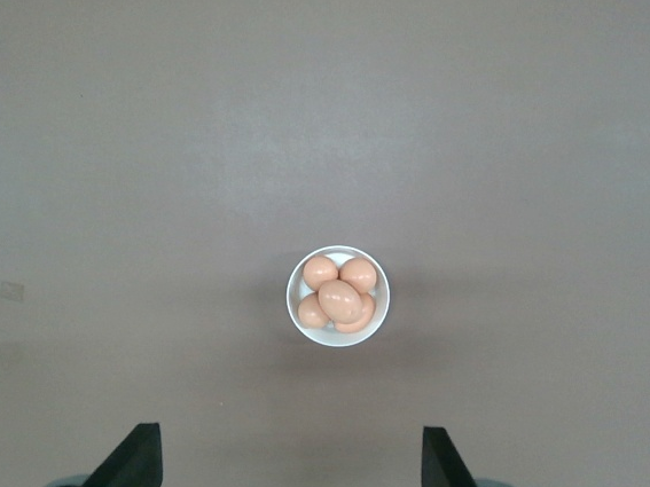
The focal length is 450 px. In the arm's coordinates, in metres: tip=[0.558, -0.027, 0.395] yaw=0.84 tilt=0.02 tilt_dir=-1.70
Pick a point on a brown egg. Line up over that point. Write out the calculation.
Brown egg: pixel (341, 301)
Where the gripper would land: (316, 288)
Gap right in the image ≈ 0.027 m
Gap up in the image ≈ -0.011 m
Image right, in the arm's axes = (cos(yaw), sin(yaw)) = (cos(0.84), sin(0.84)) = (0.667, 0.745)
Image up, in the arm's axes = (-sin(yaw), cos(yaw)) = (-0.745, 0.667)
Move = gap right * image right + gap up * image up = 0.027 * (0.667, 0.745) + (-0.011) * (-0.745, 0.667) = (0.026, 0.013) m
New position = tip + move = (0.558, -0.027) + (0.026, 0.013) = (0.584, -0.014) m
Distance to move = sqrt(0.026^2 + 0.013^2) = 0.029 m
Lined up already (within 0.02 m)? 0.029 >= 0.02, so no
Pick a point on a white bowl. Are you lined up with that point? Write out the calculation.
White bowl: pixel (328, 336)
Where the gripper would land: (316, 288)
Gap right in the image ≈ 0.013 m
Gap up in the image ≈ -0.058 m
Image right, in the arm's axes = (cos(yaw), sin(yaw)) = (cos(0.84), sin(0.84)) = (0.667, 0.745)
Image up, in the arm's axes = (-sin(yaw), cos(yaw)) = (-0.745, 0.667)
Move = gap right * image right + gap up * image up = 0.013 * (0.667, 0.745) + (-0.058) * (-0.745, 0.667) = (0.052, -0.029) m
New position = tip + move = (0.558, -0.027) + (0.052, -0.029) = (0.610, -0.056) m
Distance to move = sqrt(0.052^2 + (-0.029)^2) = 0.060 m
Lined up (within 0.02 m)? 0.060 >= 0.02, so no
